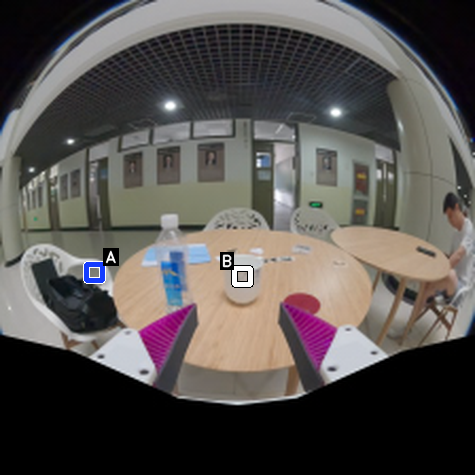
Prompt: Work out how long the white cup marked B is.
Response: 0.118 m.

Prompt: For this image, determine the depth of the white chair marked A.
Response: 2.025 m.

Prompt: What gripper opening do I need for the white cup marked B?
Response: 0.075 m.

